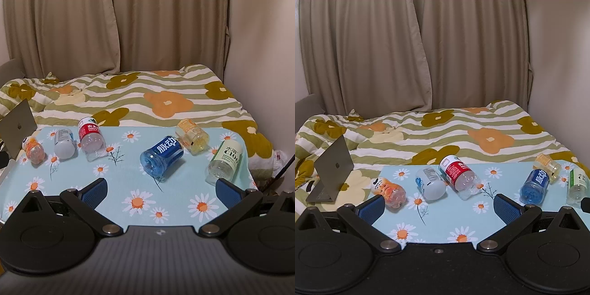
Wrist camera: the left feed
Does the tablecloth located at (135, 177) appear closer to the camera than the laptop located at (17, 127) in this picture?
Yep
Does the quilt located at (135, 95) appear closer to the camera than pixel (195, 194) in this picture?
Nope
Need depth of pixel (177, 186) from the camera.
36.1 centimetres
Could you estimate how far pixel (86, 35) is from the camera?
117.8 centimetres
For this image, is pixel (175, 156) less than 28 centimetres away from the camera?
Nope
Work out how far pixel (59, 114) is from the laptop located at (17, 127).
31.1 centimetres
